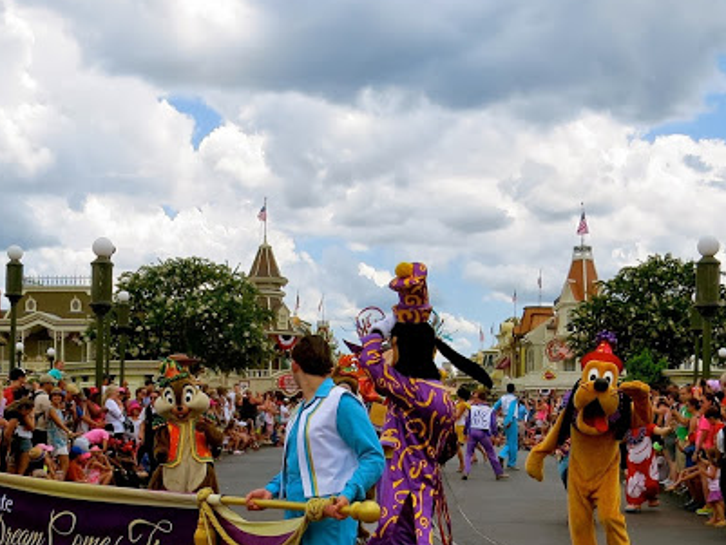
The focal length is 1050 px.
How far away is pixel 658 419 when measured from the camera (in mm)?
15908

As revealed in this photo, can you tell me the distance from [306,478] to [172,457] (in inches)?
137

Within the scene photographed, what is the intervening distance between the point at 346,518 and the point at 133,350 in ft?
177

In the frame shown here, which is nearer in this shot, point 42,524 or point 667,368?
point 42,524

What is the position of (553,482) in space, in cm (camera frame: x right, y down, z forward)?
(318, 352, 1745)

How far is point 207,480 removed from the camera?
7.96 m

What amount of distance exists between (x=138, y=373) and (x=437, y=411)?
51018 mm

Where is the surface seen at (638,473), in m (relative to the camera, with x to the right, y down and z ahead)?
(3.50, 2.56, 13.30)

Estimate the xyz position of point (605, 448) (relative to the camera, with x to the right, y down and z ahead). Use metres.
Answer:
(1.80, 1.31, 7.76)

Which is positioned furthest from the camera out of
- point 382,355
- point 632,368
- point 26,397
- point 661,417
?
point 632,368

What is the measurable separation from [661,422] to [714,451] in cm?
387

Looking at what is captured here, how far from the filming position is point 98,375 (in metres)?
18.6

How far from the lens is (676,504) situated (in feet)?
47.5

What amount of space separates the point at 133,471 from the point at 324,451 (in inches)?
394

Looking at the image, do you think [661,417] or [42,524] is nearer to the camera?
[42,524]

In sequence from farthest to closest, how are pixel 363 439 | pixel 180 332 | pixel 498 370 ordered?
pixel 180 332
pixel 498 370
pixel 363 439

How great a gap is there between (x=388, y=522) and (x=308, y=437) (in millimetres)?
1257

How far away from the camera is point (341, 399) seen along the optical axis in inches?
194

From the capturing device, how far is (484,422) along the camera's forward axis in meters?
18.2

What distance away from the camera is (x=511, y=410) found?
20.7 meters

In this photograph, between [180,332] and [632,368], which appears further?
[180,332]

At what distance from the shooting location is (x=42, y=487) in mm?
5658

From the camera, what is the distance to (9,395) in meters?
12.5
